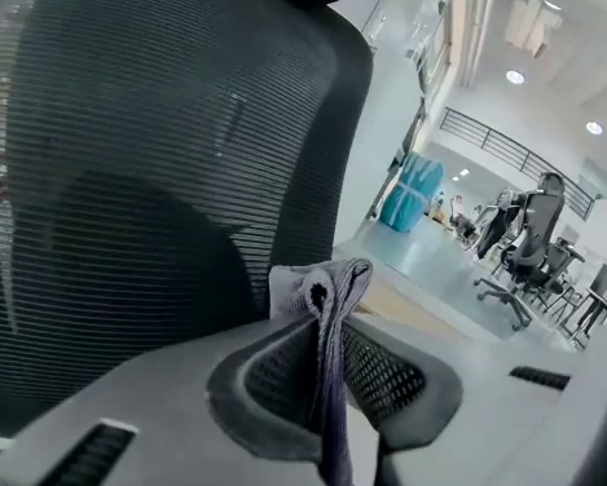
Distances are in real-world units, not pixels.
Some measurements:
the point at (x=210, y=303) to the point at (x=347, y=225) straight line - 100 cm.
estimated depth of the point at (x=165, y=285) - 14 cm.
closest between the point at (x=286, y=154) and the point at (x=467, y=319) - The point at (x=286, y=154).
